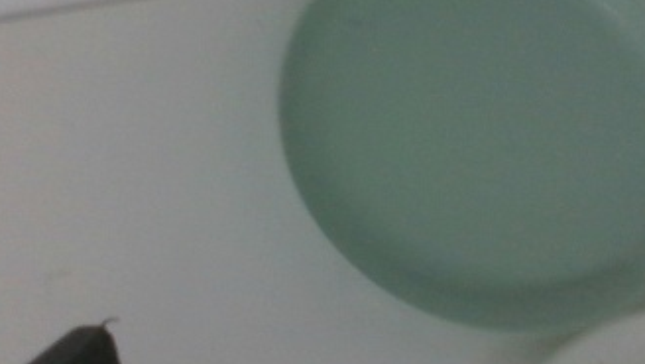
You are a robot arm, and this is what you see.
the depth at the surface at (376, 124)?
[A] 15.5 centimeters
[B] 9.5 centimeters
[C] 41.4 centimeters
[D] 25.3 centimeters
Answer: C
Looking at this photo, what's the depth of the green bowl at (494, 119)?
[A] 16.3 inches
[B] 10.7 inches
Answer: A
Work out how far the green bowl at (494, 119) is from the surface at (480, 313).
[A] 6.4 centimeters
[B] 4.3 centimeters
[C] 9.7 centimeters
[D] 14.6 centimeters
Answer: C
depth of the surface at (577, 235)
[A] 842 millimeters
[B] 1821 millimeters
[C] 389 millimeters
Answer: C
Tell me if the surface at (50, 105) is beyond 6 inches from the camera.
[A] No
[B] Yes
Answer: B
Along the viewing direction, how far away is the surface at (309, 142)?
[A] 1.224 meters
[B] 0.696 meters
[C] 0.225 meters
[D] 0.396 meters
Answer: D
